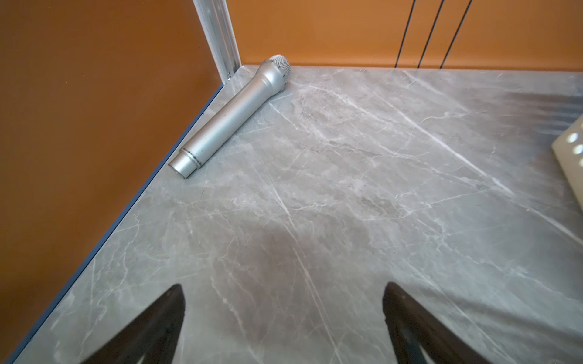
* **claw tip to the silver microphone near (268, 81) distance:** 0.284 m
